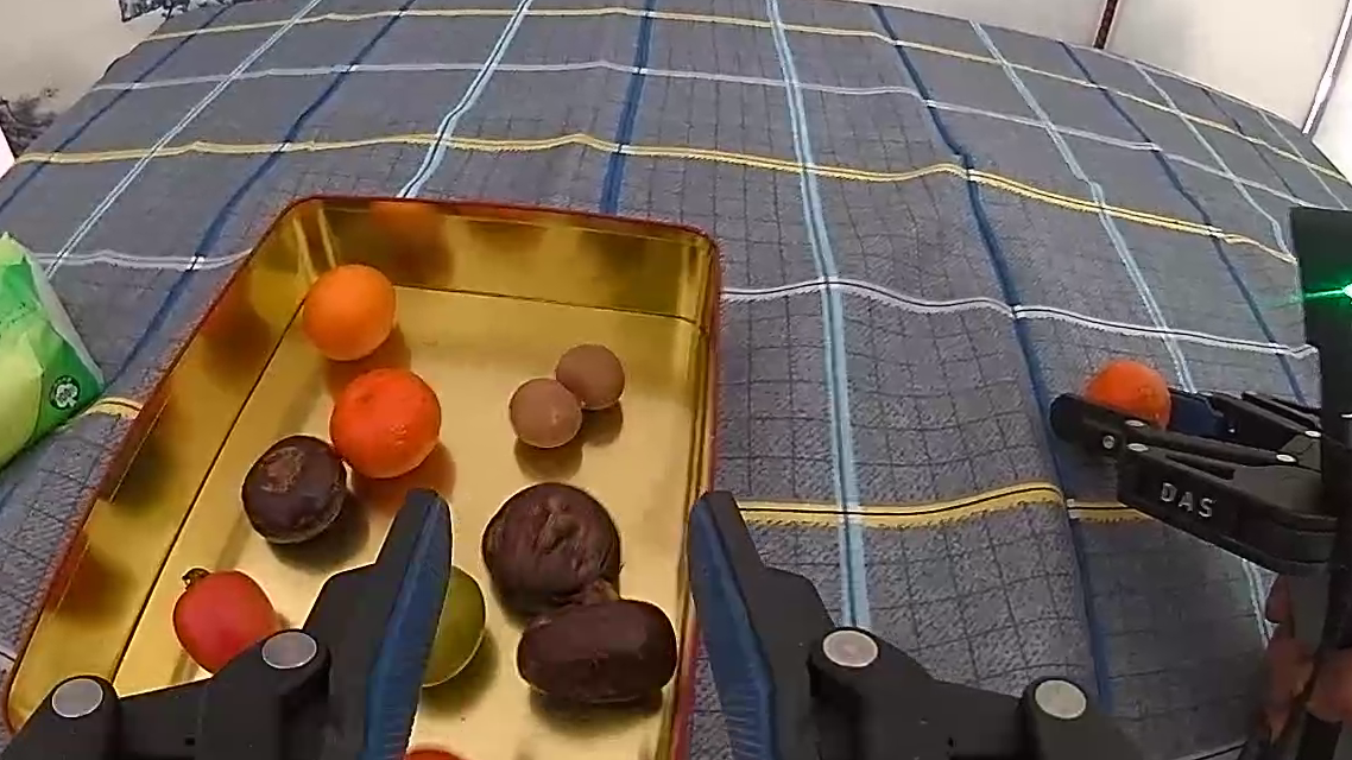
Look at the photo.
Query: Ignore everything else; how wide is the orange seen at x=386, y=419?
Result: around 3.7 centimeters
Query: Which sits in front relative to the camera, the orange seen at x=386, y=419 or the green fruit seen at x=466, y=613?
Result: the green fruit
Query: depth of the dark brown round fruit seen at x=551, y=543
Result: around 20.5 centimeters
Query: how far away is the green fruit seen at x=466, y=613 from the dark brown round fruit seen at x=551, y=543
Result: around 3.2 centimeters
